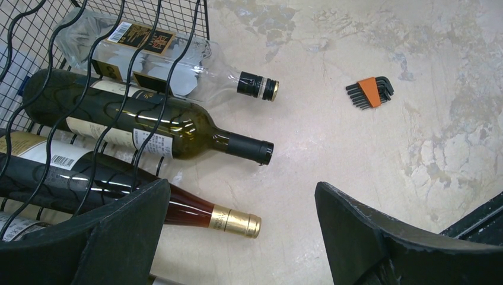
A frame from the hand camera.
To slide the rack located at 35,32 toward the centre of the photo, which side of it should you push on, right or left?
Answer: Left.
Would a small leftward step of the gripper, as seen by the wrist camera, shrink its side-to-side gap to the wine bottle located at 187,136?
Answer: Yes.
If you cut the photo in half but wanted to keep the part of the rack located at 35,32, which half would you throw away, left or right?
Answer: Right.
